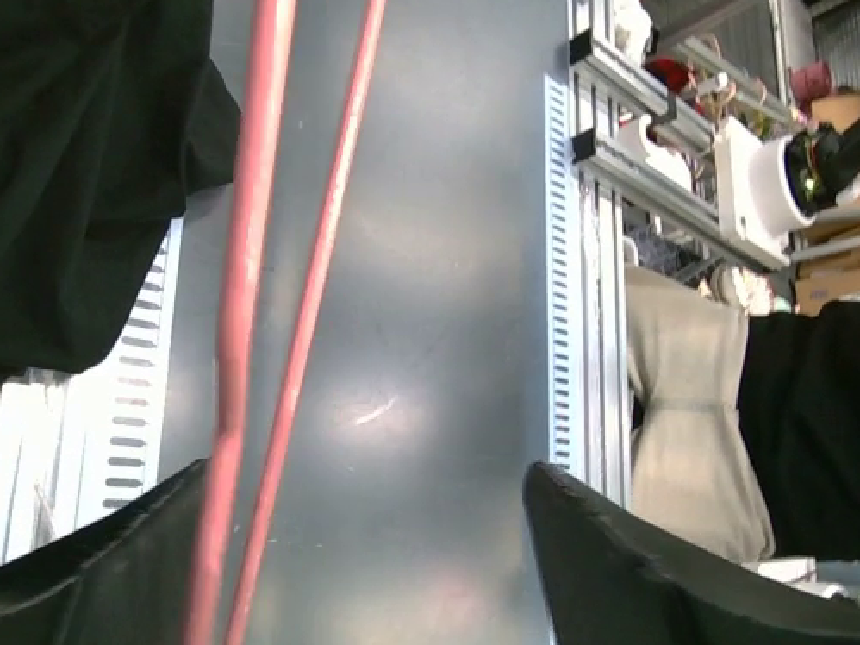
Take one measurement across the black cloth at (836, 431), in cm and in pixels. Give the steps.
Physical span ≈ 35.4 cm
Edges: (836, 302), (836, 557)
Apparent span = 557 - 302 = 255 px
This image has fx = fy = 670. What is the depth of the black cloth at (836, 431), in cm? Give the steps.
Depth = focal length × physical span / apparent span = 670 × 35.4 / 255 = 93.0 cm
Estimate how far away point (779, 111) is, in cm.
187.3
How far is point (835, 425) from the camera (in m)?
0.853
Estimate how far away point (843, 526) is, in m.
0.868
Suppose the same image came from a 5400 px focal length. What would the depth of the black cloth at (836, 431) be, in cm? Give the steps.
Depth = focal length × physical span / apparent span = 5400 × 35.4 / 255 = 749.6 cm
